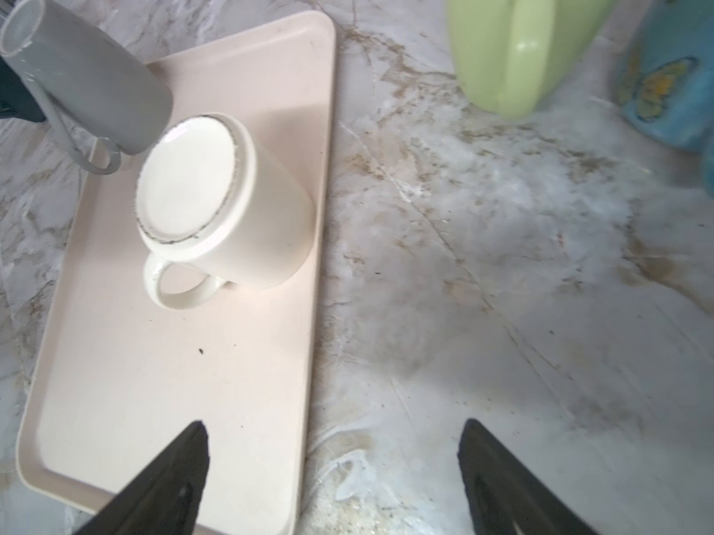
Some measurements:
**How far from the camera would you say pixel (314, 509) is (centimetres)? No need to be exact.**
18 centimetres.

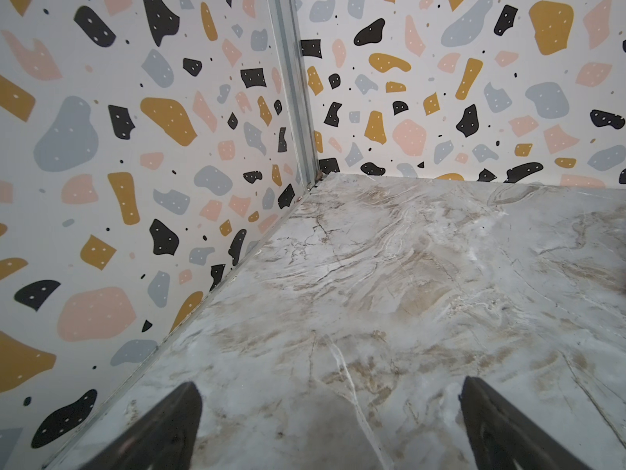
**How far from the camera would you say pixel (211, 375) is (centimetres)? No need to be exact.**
23 centimetres.

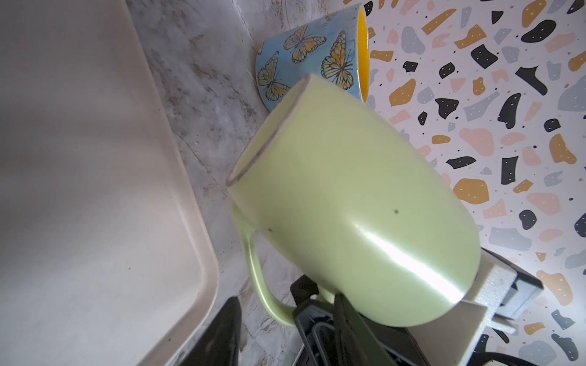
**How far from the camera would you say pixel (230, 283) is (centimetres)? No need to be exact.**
21 centimetres.

